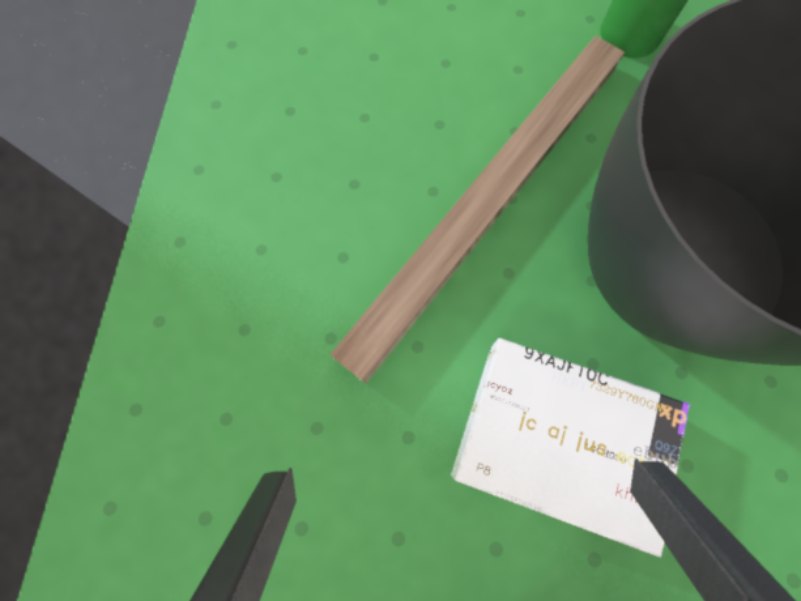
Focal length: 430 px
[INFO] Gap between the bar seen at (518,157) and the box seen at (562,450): 30 mm
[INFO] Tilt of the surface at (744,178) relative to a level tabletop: 69 deg
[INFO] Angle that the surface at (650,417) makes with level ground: 0 deg
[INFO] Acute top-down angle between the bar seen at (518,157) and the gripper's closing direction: 51 deg
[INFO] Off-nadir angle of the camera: 17 deg
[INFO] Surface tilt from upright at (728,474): 90 deg
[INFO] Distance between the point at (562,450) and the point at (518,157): 119 mm
